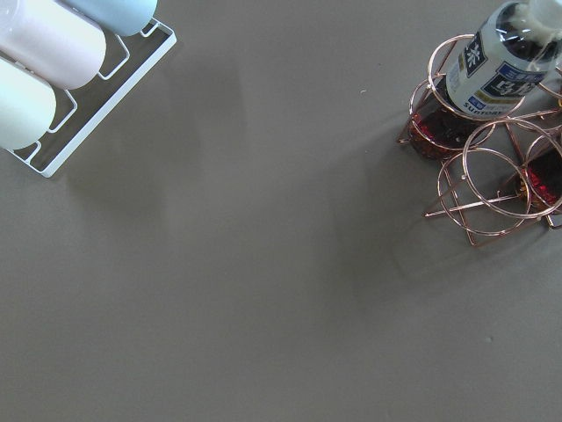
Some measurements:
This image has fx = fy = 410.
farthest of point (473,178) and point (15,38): point (473,178)
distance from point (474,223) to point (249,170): 24.8 cm
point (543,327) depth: 40.0 cm
